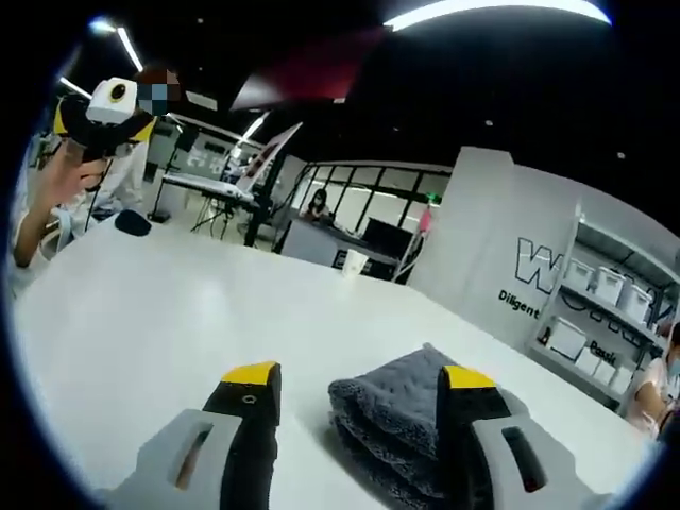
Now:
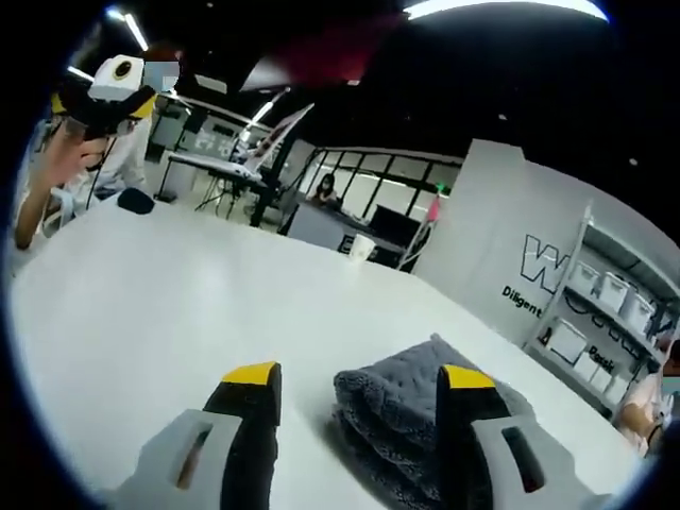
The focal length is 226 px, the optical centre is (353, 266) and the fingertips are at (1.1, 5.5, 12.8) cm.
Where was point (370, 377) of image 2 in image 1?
[361, 385]
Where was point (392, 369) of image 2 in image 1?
[384, 377]
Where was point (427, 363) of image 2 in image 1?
[418, 371]
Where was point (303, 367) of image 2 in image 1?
[300, 378]
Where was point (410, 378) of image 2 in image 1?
[401, 385]
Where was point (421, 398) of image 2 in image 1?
[411, 403]
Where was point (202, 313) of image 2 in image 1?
[201, 330]
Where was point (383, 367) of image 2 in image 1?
[375, 375]
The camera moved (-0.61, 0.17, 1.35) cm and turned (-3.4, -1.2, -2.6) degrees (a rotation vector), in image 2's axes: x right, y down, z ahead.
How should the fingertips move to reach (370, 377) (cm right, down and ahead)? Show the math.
Match in image 1: (361, 385)
Lens distortion: small
With the camera's turn undone = (361, 385) rotated by (3.4, 1.2, 2.6) degrees = (360, 369)
Shift in x = 360 − 370 = -10 px
Pixels from centre = 360 − 353 = 7 px
Depth = (focal length × move right − pixels from centre × move ahead) / shift = (226 × (-0.61) − 7 × 1.35) / (-10) = (-137.86 − 9.45) / (-10) = -147.31 / (-10) = 14.7 cm
Right of the camera ≈ 1.2 cm
Down from the camera ≈ 7.9 cm
From the fingertips = (right, down, depth) − fingertips = (1.2, 7.9, 14.7) − (1.1, 5.5, 12.8) = (0.1, 2.4, 1.9) cm
Between the fingers? no
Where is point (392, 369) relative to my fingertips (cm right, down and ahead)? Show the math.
Match in image 1: (384, 377)
Lens distortion: small
With the camera's turn undone = (384, 377) rotated by (3.4, 1.2, 2.6) degrees = (383, 362)
Shift in x = 383 − 392 = -9 px, too small to triangulate
Depth by eye ≈ 17.1 cm
Right of the camera ≈ 3.2 cm
Down from the camera ≈ 8.5 cm
From the fingertips = (right, down, depth) − fingertips = (3.2, 8.5, 17.1) − (1.1, 5.5, 12.8) = (2.1, 3.0, 4.3) cm
Between the fingers? no
